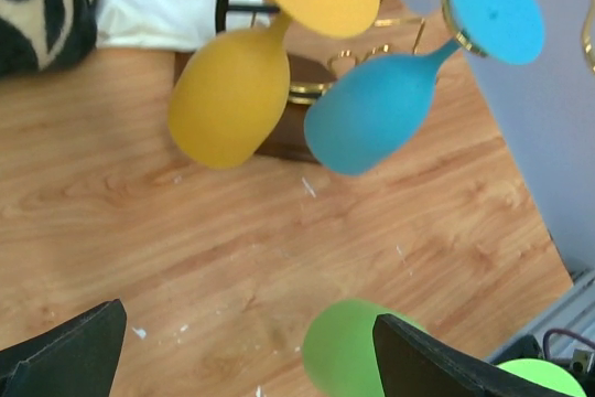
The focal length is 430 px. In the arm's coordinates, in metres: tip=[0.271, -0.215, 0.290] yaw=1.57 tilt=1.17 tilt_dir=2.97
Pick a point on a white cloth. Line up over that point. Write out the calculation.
White cloth: pixel (177, 22)
Spot straight below the gripper: (138, 354)
Error right in the picture ≈ 0.003 m
Error up in the picture ≈ 0.345 m
Picture right, in the arm's axes = (cos(yaw), sin(yaw)) = (cos(1.57), sin(1.57)) = (0.001, 1.000)
Picture up, in the arm's axes = (-sin(yaw), cos(yaw)) = (-1.000, 0.001)
Move = error right · picture right + error up · picture up = 0.003 · (0.001, 1.000) + 0.345 · (-1.000, 0.001) = (-0.345, 0.003) m
Goal = tip + move = (0.271, -0.215) + (-0.345, 0.003) = (-0.074, -0.212) m
Distance to move = √((-0.345)² + 0.003²) = 0.345 m
Lined up before moving (within 0.02 m)? 0.345 ≥ 0.02, so no
